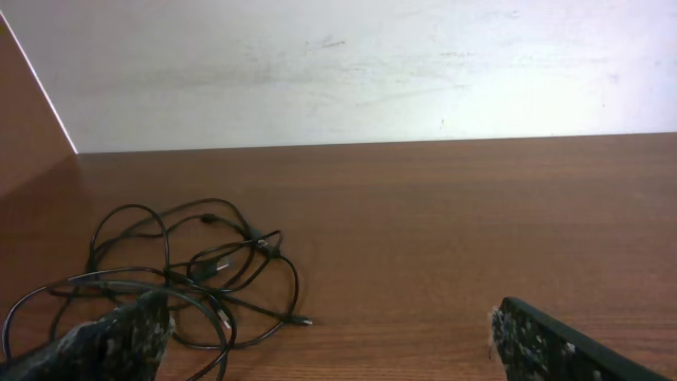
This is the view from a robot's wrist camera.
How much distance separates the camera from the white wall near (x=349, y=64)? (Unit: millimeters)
Looks like 555 millimeters.
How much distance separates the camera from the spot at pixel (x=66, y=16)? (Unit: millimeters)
Looks like 528 millimeters.
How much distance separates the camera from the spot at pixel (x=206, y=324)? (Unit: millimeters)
Looks like 295 millimeters.
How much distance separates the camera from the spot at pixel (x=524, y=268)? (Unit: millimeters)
Looks like 332 millimeters.
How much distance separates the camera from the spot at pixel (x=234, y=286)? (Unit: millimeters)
Looks like 332 millimeters.
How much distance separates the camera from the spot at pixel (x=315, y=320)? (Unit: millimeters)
Looks like 294 millimeters.
